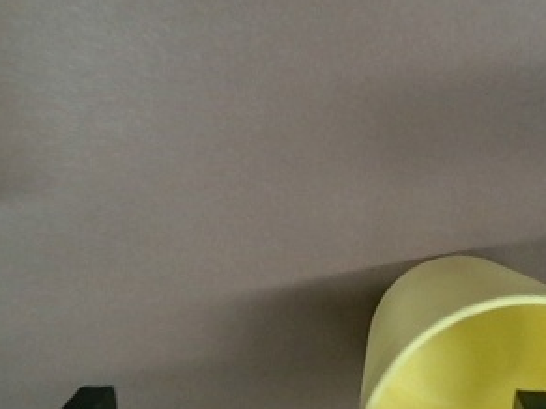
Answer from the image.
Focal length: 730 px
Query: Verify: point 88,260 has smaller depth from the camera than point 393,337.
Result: no
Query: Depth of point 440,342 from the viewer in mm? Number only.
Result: 237
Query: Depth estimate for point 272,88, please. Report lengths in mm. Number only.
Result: 229
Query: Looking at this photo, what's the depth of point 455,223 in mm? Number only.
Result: 233
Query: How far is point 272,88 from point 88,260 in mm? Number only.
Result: 80
